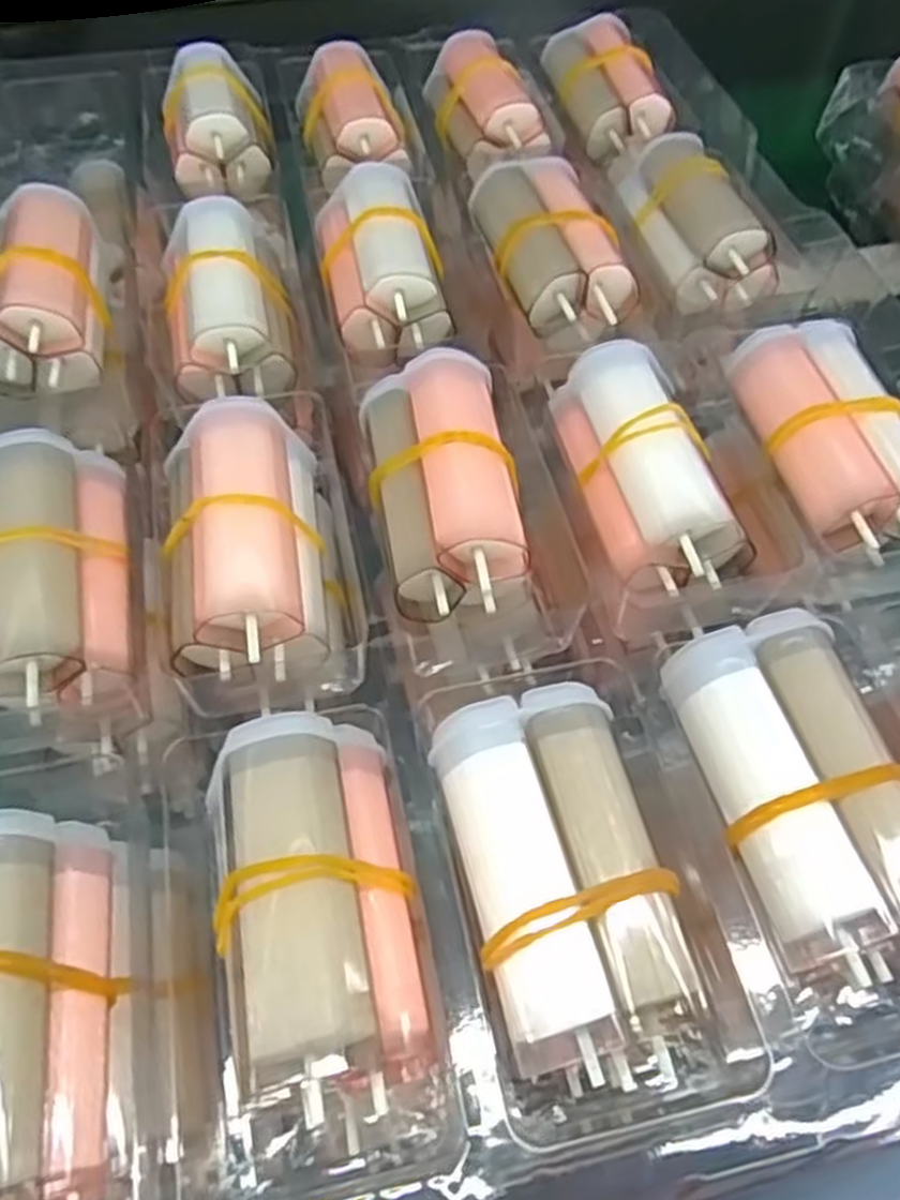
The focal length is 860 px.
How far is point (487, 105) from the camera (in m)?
0.320
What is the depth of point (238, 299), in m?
0.252
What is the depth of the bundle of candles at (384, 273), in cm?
27.2
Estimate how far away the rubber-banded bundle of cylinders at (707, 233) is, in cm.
28.6
